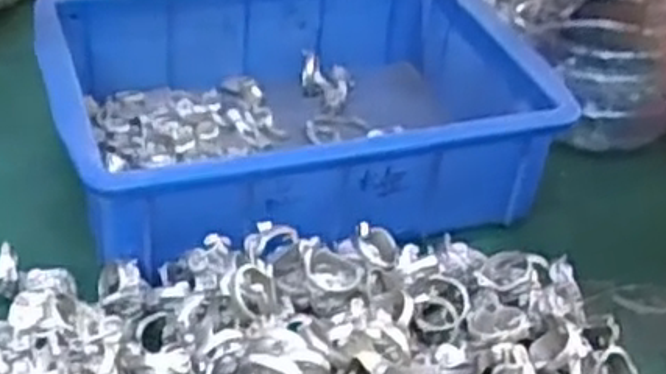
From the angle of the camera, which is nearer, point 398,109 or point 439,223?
point 439,223

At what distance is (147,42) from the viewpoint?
21.70 inches

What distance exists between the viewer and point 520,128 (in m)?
0.473

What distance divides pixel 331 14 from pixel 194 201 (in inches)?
7.89

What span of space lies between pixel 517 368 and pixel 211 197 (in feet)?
0.491

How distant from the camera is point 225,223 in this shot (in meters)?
0.445

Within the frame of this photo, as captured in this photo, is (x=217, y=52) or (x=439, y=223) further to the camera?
(x=217, y=52)

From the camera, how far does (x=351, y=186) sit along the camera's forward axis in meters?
0.464

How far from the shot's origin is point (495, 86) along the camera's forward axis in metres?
0.542

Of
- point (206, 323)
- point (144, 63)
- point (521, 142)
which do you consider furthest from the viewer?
point (144, 63)

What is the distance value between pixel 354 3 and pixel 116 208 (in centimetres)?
23.3

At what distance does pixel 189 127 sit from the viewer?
544mm

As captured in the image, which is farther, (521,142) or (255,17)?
(255,17)

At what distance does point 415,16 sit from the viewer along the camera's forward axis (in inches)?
23.69

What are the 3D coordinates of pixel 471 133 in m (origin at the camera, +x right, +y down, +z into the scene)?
(0.064, -0.025, 0.463)

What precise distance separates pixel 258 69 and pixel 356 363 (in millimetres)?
250

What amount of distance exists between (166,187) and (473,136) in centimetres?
14.6

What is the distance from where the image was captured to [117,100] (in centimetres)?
55.7

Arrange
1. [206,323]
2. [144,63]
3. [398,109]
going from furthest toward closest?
[398,109] → [144,63] → [206,323]

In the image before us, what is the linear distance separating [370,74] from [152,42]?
0.473 ft

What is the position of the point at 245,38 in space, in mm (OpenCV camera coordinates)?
(-51, -87, 575)

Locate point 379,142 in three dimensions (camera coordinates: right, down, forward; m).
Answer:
(0.021, -0.020, 0.454)

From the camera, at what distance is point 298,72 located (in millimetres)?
592
